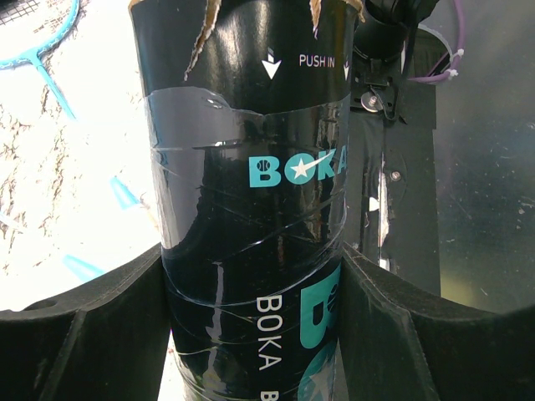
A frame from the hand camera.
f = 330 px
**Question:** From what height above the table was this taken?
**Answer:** About 33.2 cm.

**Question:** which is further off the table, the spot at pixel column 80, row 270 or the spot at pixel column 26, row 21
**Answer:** The spot at pixel column 80, row 270.

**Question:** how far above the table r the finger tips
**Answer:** About 18.5 cm.

